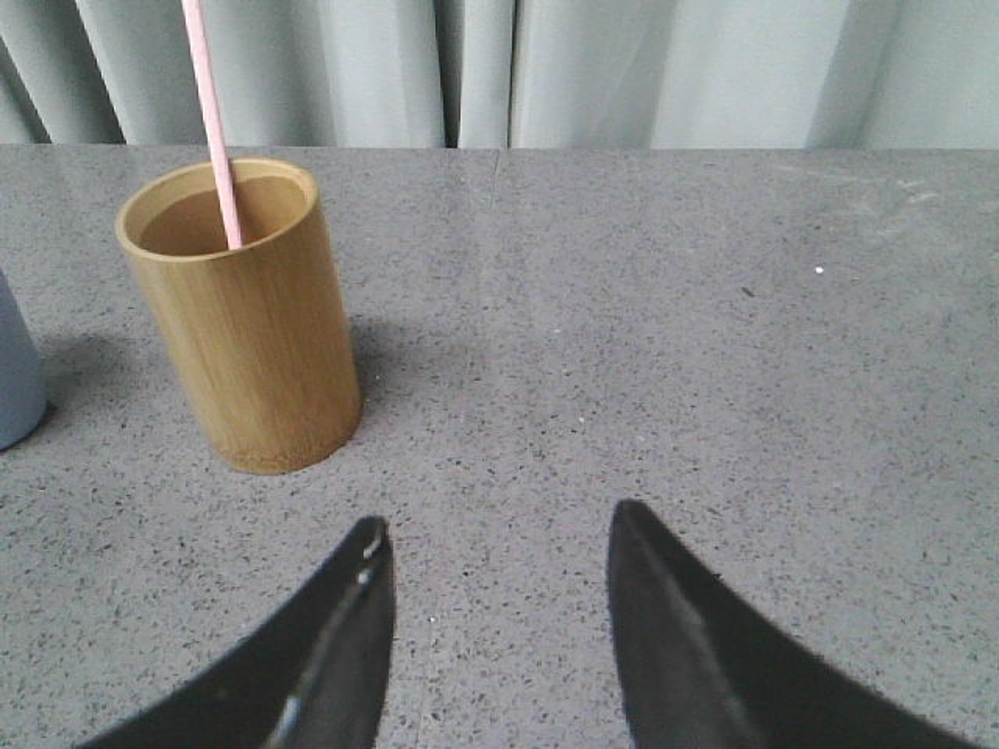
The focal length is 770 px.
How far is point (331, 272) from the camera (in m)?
0.34
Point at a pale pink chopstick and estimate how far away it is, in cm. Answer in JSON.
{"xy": [211, 124], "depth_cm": 33.9}
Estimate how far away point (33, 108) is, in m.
0.65
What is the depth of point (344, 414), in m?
0.38
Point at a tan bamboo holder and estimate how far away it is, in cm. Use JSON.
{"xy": [247, 312], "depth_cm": 30.7}
